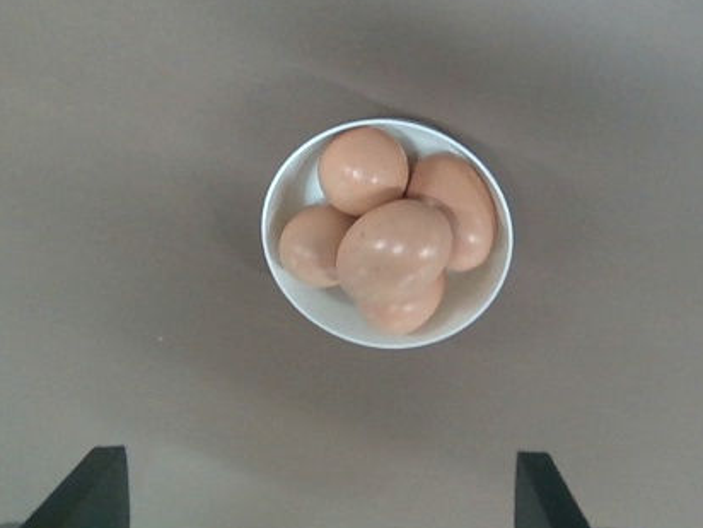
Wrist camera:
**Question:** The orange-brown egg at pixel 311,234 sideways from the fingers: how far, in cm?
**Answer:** About 1.6 cm to the left, I think.

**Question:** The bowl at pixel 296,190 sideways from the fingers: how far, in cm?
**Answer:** About 2.4 cm to the left, I think.

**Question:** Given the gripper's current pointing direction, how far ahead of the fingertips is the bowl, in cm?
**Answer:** Approximately 16.9 cm.

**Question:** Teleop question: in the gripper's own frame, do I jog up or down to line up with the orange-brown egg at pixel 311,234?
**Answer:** It's up in the gripper's frame.

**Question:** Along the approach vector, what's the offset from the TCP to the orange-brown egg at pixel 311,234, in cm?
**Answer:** 15.8 cm forward.

